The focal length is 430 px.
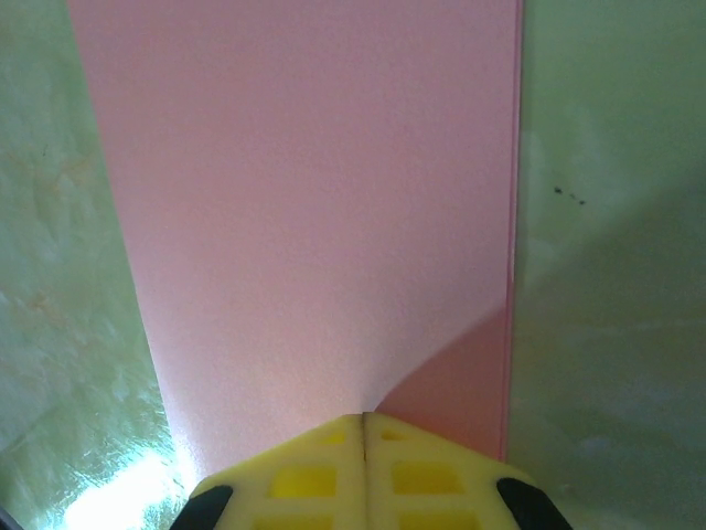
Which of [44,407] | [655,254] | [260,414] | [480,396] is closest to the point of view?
[655,254]

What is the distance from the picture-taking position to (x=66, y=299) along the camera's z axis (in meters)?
0.150

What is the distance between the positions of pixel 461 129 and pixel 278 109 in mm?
36

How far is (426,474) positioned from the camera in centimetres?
7.2

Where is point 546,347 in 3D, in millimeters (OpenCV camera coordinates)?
(31, 13, 69)

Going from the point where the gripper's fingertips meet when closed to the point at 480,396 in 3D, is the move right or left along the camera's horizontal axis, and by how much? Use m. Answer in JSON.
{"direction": "right", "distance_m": 0.021}

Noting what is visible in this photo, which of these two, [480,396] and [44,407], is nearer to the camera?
[480,396]

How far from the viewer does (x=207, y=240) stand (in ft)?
0.336

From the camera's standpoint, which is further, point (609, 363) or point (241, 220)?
point (241, 220)

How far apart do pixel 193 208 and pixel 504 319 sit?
74 mm

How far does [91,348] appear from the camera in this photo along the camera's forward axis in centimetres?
15.2

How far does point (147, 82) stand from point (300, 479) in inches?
3.56

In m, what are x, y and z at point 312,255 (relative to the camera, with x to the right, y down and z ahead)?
(-0.009, -0.002, 0.088)

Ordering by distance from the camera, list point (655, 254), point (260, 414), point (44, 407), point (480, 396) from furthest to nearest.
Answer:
point (44, 407) → point (260, 414) → point (480, 396) → point (655, 254)

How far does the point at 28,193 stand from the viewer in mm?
142

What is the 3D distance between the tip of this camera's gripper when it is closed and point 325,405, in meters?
0.011

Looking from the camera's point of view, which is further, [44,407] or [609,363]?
[44,407]

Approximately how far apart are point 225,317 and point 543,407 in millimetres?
74

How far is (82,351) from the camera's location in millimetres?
156

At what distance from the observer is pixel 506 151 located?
6.3 centimetres

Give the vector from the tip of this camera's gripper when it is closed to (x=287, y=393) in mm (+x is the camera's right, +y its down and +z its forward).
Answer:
(-18, -5, 11)

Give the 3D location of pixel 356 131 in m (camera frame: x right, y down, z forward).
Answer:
(0.000, -0.023, 0.074)

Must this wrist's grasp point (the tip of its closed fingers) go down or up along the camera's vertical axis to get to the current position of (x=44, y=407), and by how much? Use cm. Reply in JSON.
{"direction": "down", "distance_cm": 2.9}

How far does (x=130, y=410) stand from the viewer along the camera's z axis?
15.0 centimetres

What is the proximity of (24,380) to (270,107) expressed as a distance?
197 millimetres

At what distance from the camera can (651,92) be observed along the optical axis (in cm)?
5.3
